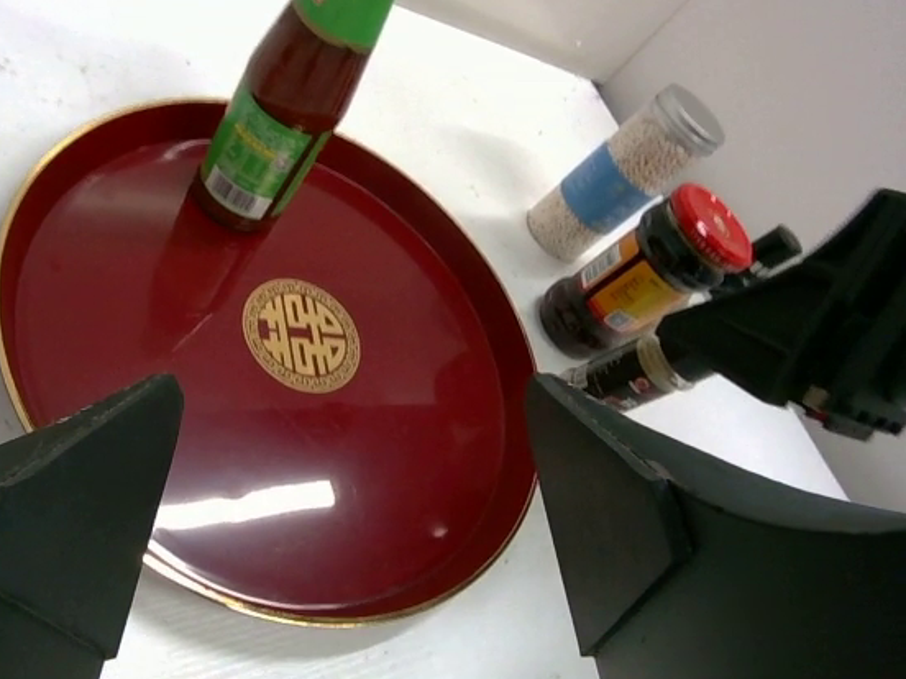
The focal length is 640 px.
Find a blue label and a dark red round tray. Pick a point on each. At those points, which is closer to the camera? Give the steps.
Blue label: at (599, 194), depth: about 49.1 cm
Dark red round tray: at (343, 348), depth: about 36.0 cm
Depths: 36.0 < 49.1
Answer: dark red round tray
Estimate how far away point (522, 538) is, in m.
0.359
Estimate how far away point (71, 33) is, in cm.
38.3
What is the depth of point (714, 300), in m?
0.324
